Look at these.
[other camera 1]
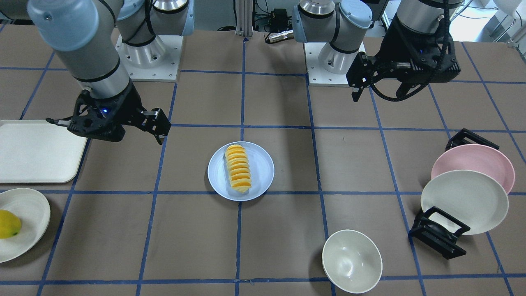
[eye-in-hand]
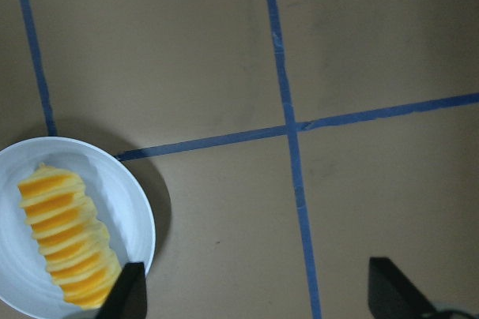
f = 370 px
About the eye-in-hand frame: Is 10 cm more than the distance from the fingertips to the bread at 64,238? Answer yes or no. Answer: No.
